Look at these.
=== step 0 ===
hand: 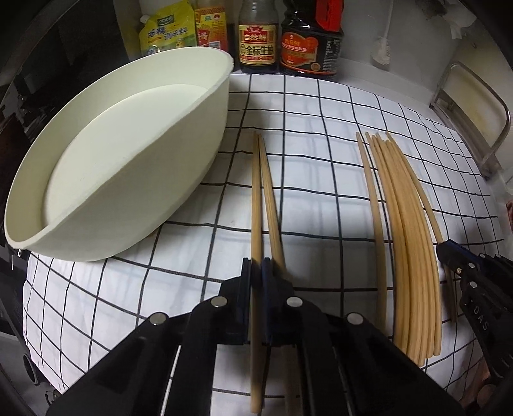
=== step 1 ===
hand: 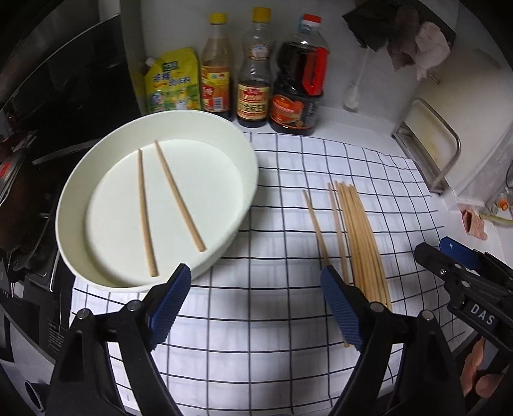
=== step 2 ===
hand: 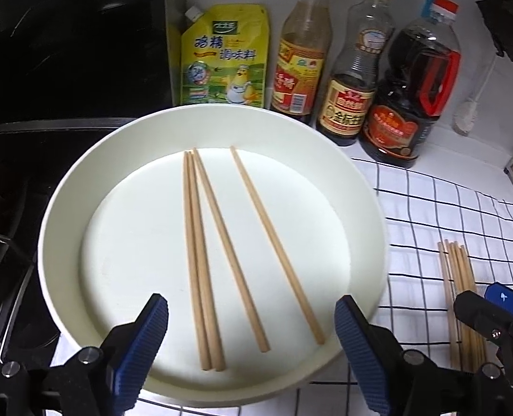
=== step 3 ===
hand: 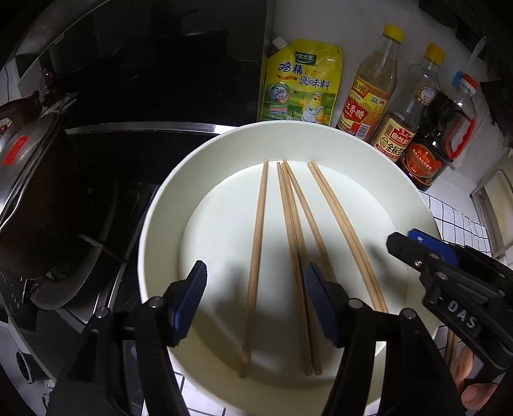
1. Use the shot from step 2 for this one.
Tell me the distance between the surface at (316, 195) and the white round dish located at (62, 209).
257 mm
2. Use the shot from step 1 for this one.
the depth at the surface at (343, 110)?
414 mm
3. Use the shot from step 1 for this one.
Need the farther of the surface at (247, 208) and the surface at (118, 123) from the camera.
the surface at (118, 123)
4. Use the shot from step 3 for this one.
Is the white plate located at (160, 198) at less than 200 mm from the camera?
yes
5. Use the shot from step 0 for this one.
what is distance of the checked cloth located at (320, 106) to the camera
217 mm
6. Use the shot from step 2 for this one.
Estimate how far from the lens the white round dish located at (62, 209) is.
220 mm
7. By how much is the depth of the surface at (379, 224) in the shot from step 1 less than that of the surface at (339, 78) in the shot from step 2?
56 mm
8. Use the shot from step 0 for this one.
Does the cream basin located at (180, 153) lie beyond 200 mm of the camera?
no
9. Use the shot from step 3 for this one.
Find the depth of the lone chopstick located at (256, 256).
182 mm
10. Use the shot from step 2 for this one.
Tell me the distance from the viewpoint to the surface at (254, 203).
294 mm
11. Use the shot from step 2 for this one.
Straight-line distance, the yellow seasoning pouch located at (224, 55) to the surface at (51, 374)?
416 mm
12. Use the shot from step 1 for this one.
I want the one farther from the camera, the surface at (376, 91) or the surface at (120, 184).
the surface at (376, 91)
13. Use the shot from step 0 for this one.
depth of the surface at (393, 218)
140 mm
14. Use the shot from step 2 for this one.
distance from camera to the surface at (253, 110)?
307 mm
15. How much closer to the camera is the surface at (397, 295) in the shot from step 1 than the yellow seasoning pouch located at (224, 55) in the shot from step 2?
156 mm
